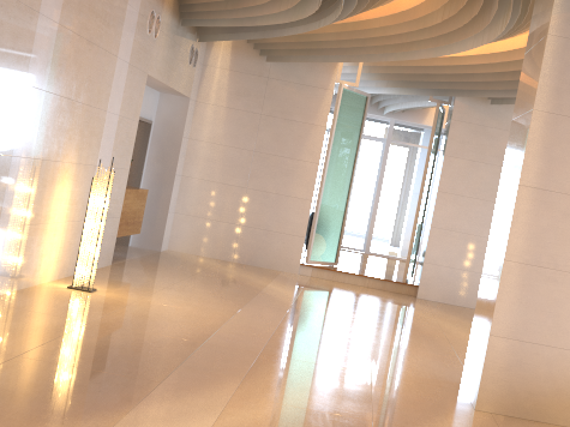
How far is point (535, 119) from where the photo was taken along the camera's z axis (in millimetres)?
8484

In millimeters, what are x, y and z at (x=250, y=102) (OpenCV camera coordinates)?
(-583, -1913, 18565)

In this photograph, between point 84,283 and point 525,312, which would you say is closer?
point 525,312

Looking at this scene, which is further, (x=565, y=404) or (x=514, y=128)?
(x=514, y=128)

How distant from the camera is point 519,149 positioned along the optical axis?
8874mm

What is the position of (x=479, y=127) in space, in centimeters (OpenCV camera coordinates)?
(332, -147, 1800)

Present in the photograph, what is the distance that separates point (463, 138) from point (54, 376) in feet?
39.2

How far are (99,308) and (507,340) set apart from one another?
409 cm

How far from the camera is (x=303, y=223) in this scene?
1853cm

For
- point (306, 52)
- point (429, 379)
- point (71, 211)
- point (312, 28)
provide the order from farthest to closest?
point (306, 52) > point (312, 28) > point (71, 211) > point (429, 379)

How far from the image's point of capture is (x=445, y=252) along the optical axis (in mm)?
18076

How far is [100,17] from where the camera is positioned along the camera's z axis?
38.6 ft

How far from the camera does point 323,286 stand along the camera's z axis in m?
17.2

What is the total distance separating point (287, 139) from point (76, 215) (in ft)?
22.0

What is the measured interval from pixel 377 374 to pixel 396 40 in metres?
6.23

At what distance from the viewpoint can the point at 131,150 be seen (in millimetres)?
14493

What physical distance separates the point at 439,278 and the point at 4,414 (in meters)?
12.7

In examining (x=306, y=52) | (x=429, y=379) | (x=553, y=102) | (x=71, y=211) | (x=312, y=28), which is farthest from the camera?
(x=306, y=52)

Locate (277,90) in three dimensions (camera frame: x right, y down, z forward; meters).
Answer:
(-0.11, -2.12, 18.52)

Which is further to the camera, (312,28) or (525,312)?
(312,28)

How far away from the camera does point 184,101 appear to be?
59.2 ft

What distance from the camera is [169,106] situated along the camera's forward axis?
1806cm

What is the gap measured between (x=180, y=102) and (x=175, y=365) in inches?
403
